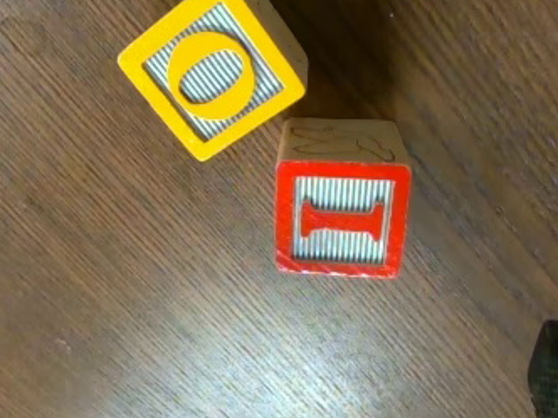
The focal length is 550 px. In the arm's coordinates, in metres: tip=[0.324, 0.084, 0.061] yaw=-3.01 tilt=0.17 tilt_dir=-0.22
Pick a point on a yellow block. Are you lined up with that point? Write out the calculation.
Yellow block: at (229, 20)
Going straight down, the gripper lands at: (262, 195)
Gap right in the image ≈ -0.006 m
Gap up in the image ≈ 0.054 m
Image right, in the arm's axes = (cos(yaw), sin(yaw)) = (cos(-3.01), sin(-3.01)) = (-0.991, -0.131)
Image up, in the arm's axes = (-sin(yaw), cos(yaw)) = (0.131, -0.991)
Move = gap right × image right + gap up × image up = -0.006 × (-0.991, -0.131) + 0.054 × (0.131, -0.991) = (0.013, -0.053) m
Target = tip + move = (0.324, 0.084) + (0.013, -0.053) = (0.337, 0.031) m
Distance to move = √(0.013² + (-0.053)²) = 0.055 m
Lined up (within 0.02 m)? 0.055 ≥ 0.02, so no
